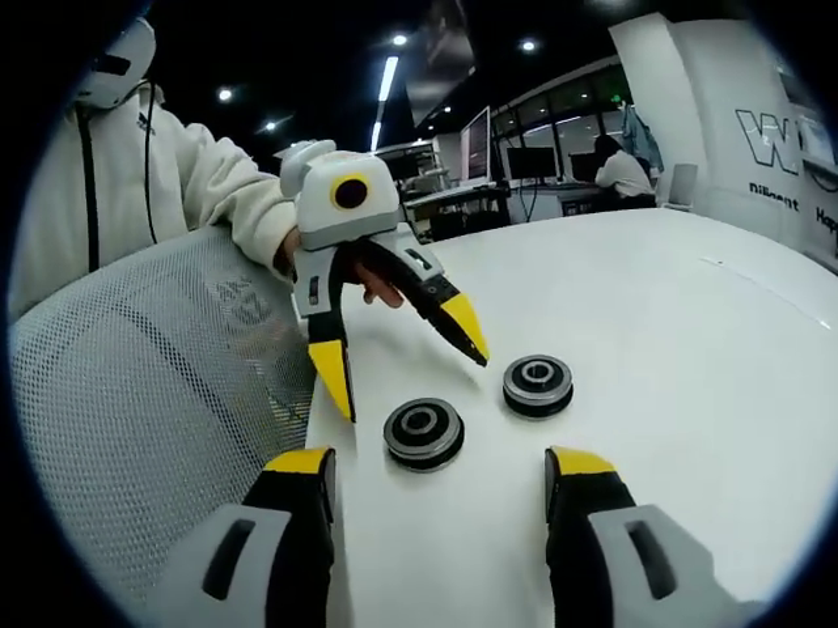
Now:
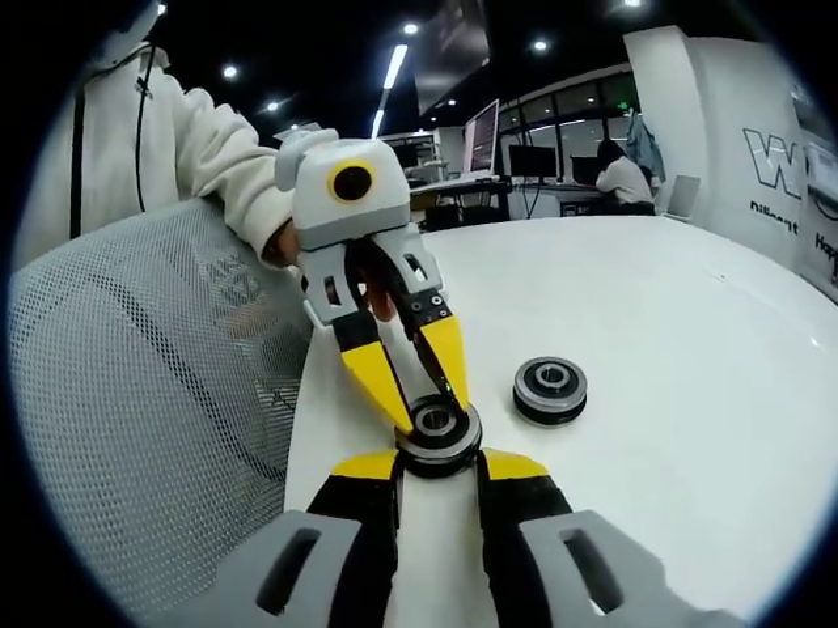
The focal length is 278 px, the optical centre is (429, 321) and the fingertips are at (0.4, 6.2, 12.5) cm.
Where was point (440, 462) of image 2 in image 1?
[423, 458]
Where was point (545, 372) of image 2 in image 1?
[531, 369]
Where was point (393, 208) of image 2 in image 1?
[388, 214]
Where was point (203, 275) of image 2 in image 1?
[214, 298]
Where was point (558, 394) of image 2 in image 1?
[544, 388]
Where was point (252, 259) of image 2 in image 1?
[261, 278]
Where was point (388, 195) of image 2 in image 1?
[382, 203]
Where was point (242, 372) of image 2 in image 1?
[257, 390]
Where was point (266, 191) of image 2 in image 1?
[273, 208]
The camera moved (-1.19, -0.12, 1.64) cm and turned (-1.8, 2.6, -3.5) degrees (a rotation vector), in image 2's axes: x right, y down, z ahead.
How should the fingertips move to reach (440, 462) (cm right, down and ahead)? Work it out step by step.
Same point in image 1: (423, 458)
Lens distortion: too large to triangulate
Depth ≈ 11.4 cm
Right of the camera ≈ 0.5 cm
Down from the camera ≈ 6.4 cm
Offset = (right, down, depth) − fingertips = (0.5, 6.4, 11.4) − (0.4, 6.2, 12.5) = (0.1, 0.2, -1.1) cm
Would closing now pinch that exact spot? yes
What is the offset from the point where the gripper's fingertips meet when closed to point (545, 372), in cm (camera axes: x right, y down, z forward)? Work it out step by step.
Same point in image 1: (531, 369)
Lens distortion: too large to triangulate
Depth ≈ 14.5 cm
Right of the camera ≈ 6.5 cm
Down from the camera ≈ 2.8 cm
Offset = (right, down, depth) − fingertips = (6.5, 2.8, 14.5) − (0.4, 6.2, 12.5) = (6.1, -3.4, 2.0) cm
Would closing now pinch that exact spot? no
